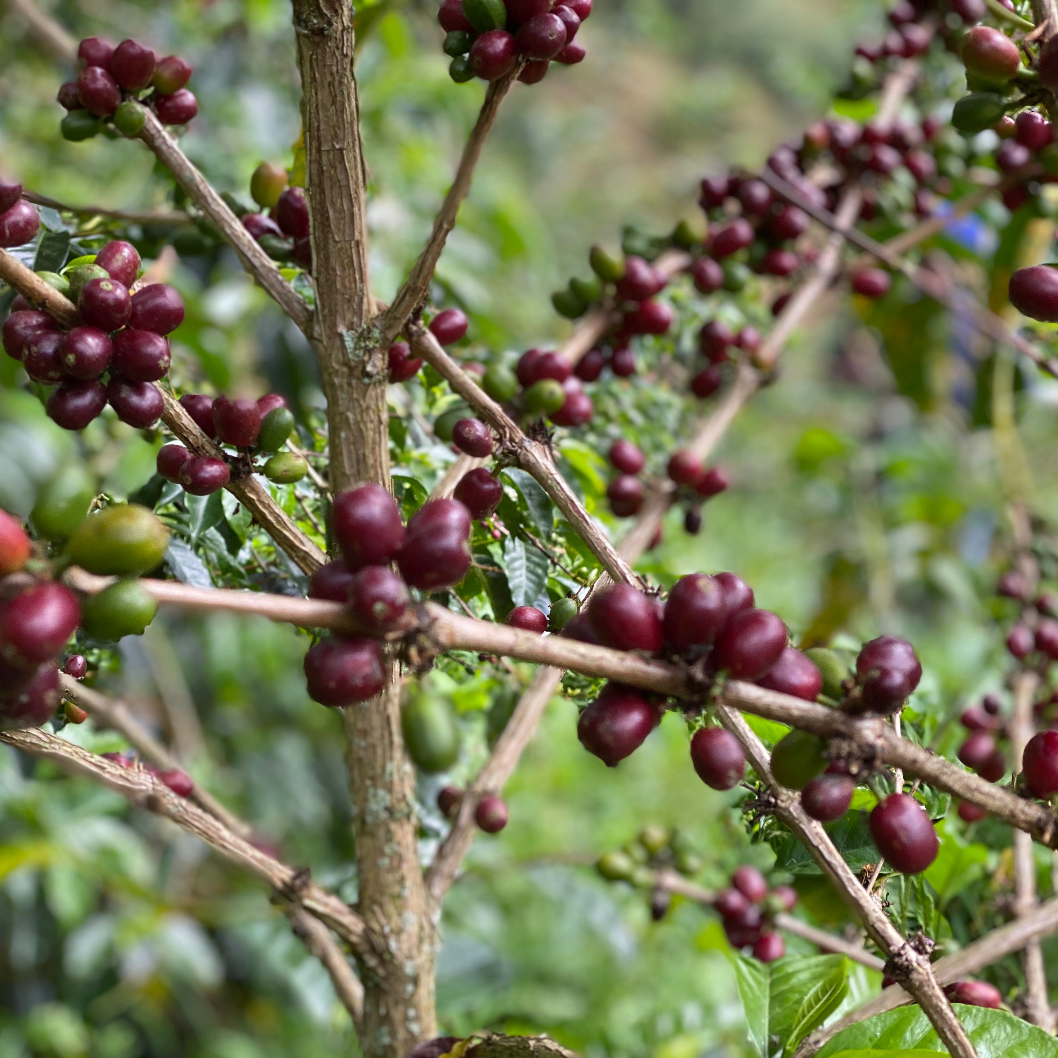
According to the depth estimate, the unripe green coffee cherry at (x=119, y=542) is 24.7 cm from the camera.
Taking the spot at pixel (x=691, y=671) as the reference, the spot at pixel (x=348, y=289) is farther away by 7.3 cm.
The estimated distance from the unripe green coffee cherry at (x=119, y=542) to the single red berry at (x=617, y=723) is 9.1 cm.
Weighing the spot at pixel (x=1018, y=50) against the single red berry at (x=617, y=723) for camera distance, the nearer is the single red berry at (x=617, y=723).
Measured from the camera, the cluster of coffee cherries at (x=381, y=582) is 24.7 cm away.
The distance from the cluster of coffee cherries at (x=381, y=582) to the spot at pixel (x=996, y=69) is 19.5 cm.
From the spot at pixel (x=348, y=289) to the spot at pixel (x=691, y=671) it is 12.6 cm.
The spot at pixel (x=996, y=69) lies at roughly 33.5 cm from the camera.
